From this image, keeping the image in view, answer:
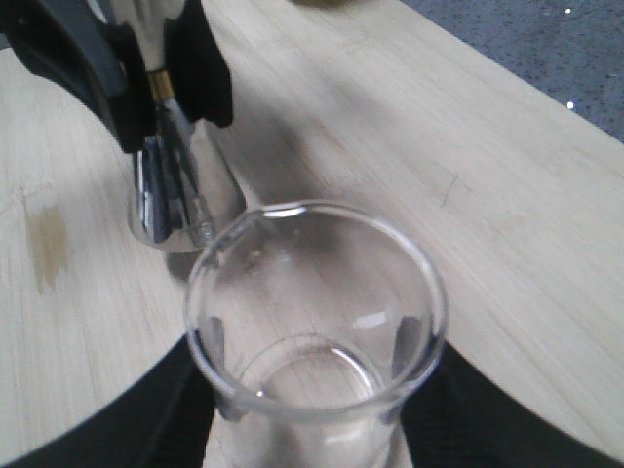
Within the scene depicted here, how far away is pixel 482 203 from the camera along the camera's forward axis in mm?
183

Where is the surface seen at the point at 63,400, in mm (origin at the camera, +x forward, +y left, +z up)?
(146, 76, -53)

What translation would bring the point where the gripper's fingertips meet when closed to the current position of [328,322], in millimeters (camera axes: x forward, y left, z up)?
(16, -3, 4)

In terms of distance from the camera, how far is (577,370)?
0.452ft

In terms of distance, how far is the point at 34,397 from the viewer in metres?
0.15

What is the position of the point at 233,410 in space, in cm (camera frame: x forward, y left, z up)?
(9.7, 1.7, -3.8)

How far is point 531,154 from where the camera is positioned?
0.648ft

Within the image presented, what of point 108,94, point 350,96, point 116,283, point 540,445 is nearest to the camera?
point 540,445

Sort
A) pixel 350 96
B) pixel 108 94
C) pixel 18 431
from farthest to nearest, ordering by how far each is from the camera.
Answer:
pixel 350 96 > pixel 18 431 > pixel 108 94

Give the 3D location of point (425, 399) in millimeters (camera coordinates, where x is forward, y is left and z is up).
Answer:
(95, -22, -35)

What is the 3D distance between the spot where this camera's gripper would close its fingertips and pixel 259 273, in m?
0.02

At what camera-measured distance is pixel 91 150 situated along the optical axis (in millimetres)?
229

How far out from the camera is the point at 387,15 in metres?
0.28

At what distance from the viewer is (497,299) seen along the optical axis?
0.15m

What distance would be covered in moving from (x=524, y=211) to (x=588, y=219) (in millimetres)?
21

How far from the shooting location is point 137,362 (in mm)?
152

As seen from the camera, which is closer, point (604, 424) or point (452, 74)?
point (604, 424)

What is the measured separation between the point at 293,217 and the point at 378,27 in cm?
20.1

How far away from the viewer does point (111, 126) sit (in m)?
0.13

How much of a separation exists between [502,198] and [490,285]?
0.04 metres

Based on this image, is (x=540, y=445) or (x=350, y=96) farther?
(x=350, y=96)

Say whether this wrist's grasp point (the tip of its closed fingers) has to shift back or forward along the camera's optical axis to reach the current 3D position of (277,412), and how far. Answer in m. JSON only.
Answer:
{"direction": "back", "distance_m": 0.032}

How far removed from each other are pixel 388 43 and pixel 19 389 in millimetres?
231

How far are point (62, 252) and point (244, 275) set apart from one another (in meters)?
0.11

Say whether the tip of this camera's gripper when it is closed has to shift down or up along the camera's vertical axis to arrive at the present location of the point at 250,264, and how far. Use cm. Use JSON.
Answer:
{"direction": "up", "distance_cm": 2.2}

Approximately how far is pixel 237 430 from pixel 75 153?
6.84 inches

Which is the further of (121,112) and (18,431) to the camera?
(18,431)
